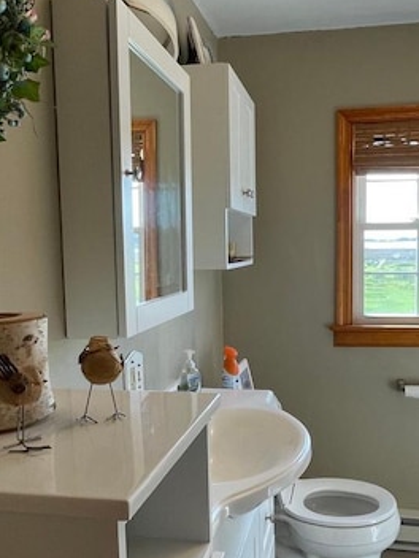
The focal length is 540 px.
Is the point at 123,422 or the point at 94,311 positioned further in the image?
the point at 94,311

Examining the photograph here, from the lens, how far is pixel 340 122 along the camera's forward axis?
2.39 m

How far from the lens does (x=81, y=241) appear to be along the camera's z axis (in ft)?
3.61

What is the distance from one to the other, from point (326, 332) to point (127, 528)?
1.68m

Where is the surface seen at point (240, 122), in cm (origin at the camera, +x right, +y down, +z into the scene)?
(12, -56, 195)

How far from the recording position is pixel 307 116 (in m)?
2.44

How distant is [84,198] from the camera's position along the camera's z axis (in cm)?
109

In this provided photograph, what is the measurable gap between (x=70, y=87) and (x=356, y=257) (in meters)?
1.71

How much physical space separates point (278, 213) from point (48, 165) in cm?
156

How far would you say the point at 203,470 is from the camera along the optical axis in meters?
0.85

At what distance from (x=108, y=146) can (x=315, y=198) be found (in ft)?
5.08

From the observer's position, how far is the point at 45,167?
107 centimetres

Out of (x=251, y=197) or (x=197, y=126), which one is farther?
(x=251, y=197)

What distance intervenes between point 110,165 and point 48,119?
0.50 ft

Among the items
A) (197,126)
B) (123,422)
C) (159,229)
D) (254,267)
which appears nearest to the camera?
(123,422)

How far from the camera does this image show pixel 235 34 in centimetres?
249

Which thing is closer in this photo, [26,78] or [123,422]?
[123,422]

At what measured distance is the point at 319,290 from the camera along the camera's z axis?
8.06 feet

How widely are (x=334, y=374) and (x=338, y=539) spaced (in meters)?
0.82

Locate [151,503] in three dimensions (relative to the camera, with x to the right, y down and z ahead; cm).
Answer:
(-9, 37, 87)

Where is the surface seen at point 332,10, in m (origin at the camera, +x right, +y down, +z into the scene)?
(0.52, -1.11, 2.24)

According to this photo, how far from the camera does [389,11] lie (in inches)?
87.7

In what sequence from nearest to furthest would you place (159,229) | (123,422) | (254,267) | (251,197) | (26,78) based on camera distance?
(123,422)
(26,78)
(159,229)
(251,197)
(254,267)
